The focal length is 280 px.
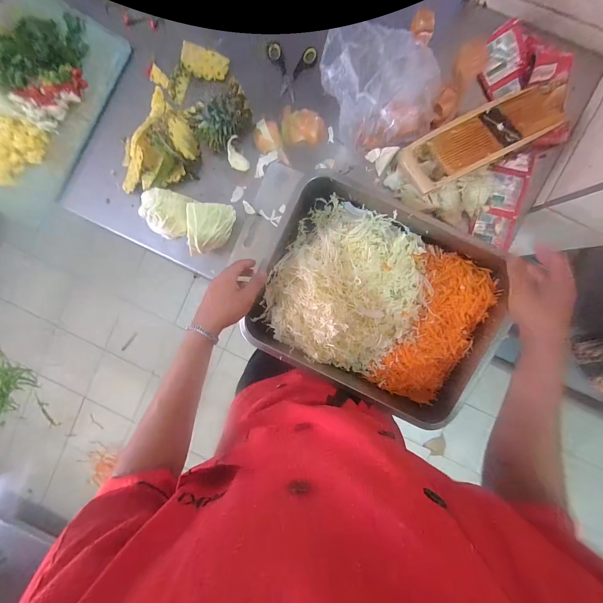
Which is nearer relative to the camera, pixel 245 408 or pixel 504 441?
pixel 504 441

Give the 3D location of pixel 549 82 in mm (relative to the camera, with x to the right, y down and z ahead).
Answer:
(446, -394, 497)

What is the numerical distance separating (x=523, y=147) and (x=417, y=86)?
0.210 meters

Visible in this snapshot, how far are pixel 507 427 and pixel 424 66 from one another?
0.567 metres

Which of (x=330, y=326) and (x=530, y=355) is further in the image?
(x=330, y=326)

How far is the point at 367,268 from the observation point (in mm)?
498

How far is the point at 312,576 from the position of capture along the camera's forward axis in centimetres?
16.5

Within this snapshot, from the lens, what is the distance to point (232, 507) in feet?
0.762

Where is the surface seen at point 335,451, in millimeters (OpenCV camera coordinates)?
(36, 161, 298)

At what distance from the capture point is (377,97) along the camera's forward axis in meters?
0.456

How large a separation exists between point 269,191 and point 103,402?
2.241 m

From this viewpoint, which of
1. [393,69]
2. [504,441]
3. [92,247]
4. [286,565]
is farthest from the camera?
[92,247]

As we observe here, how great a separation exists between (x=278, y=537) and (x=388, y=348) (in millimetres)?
399

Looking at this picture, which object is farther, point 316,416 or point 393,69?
point 393,69

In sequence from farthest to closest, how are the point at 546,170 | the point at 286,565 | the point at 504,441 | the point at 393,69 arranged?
the point at 546,170, the point at 393,69, the point at 504,441, the point at 286,565

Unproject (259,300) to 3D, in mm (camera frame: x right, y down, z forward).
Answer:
(-83, -3, 554)

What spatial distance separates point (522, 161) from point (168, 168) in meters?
0.671

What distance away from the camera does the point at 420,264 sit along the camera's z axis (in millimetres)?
526

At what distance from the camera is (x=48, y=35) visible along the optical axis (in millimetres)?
523

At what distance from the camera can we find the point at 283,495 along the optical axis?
0.234m

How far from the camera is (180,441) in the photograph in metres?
0.380

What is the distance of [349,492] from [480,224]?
53.0 centimetres

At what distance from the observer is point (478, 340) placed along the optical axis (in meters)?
0.510
